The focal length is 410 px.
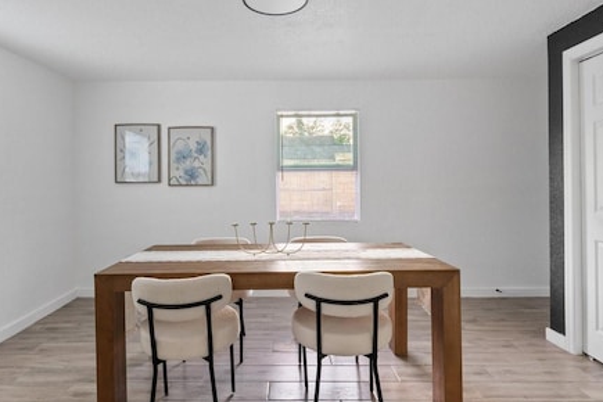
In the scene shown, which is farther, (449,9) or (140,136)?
(140,136)

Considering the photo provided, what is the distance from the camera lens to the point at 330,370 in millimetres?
2988

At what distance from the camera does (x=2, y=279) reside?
3450 millimetres

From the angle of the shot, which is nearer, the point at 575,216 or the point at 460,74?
the point at 575,216

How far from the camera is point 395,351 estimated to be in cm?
327

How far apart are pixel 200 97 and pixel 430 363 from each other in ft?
11.6

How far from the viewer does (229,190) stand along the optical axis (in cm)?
477

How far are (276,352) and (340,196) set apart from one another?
210cm

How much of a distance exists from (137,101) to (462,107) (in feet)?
12.3

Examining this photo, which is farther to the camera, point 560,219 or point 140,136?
point 140,136

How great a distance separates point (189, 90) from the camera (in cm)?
467

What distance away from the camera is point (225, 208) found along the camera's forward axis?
4783 millimetres

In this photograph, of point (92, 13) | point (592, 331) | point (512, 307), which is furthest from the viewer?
point (512, 307)

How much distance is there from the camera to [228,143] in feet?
15.5

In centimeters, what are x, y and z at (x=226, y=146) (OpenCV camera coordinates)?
(-88, -64, 474)

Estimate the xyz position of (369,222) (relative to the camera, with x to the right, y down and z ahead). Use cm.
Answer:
(77, 24, 484)

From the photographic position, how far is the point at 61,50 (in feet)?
11.4

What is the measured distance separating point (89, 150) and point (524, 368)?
469 centimetres

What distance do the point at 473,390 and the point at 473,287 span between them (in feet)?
7.80

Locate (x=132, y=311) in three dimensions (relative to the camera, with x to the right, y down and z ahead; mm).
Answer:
(-1031, 665, 2487)

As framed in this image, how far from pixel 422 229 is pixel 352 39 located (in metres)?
2.43

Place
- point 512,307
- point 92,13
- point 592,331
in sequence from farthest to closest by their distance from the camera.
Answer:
point 512,307 → point 592,331 → point 92,13

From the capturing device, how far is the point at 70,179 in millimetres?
4594
